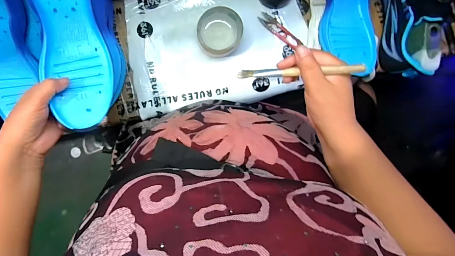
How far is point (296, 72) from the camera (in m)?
0.333
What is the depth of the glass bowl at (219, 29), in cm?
48.4
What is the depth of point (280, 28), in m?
0.505
